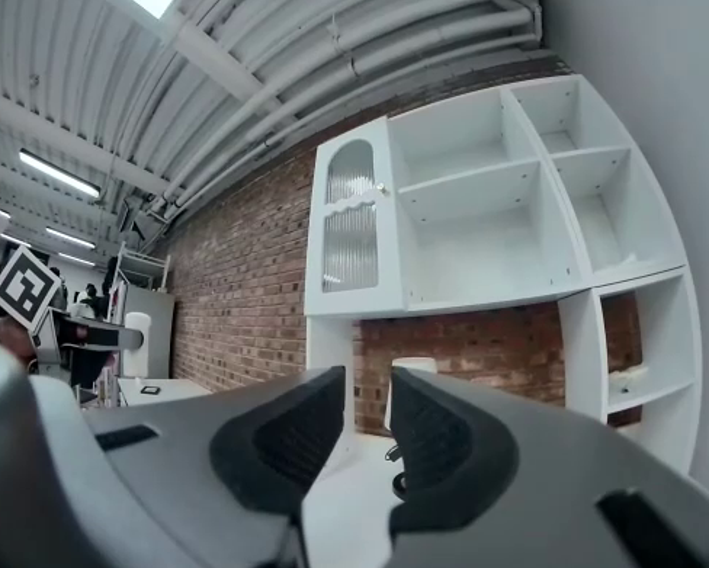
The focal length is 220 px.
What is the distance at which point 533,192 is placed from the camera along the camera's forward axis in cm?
48.8

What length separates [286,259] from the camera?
1.235 meters

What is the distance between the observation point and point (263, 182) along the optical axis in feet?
5.199

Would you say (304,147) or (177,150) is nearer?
(304,147)

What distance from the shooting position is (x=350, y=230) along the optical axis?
623 millimetres

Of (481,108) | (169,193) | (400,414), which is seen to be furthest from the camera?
(169,193)

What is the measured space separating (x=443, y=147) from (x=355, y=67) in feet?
2.481

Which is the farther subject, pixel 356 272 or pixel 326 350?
pixel 326 350

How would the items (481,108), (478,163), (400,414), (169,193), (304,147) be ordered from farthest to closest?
(169,193), (304,147), (478,163), (481,108), (400,414)

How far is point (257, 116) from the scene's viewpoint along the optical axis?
1340mm

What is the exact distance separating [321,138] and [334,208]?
1.035m

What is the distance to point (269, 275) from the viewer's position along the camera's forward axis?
4.239 ft

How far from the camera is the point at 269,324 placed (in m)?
1.214

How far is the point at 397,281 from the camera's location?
20.33 inches

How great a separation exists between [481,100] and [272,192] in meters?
1.411

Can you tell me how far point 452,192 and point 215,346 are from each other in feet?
5.834

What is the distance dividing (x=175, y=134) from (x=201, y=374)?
229.5 cm

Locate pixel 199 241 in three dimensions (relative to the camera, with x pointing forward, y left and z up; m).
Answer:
(2.046, 1.643, 0.406)

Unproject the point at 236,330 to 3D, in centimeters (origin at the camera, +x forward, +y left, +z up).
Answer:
(138.1, 78.5, -32.2)

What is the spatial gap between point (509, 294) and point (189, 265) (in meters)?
2.700

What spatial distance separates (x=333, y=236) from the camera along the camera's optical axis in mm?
653

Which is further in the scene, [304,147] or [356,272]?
[304,147]

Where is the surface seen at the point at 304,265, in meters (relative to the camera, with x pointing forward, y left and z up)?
(1.153, 0.267, 0.098)
